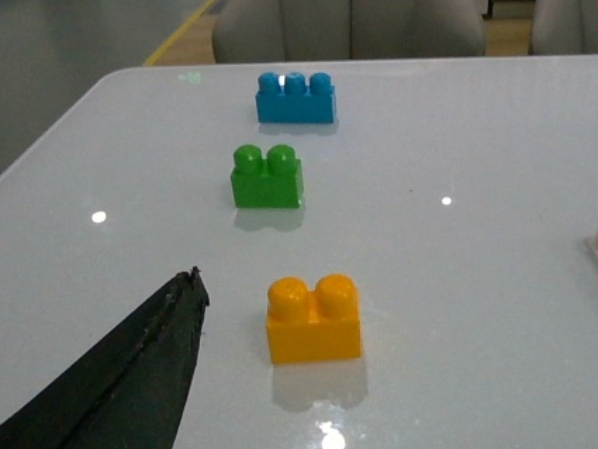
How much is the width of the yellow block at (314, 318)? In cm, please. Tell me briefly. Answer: The estimated width of the yellow block at (314, 318) is 6.3 cm.
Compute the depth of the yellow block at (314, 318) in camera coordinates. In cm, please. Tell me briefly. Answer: The depth of the yellow block at (314, 318) is 37.4 cm.
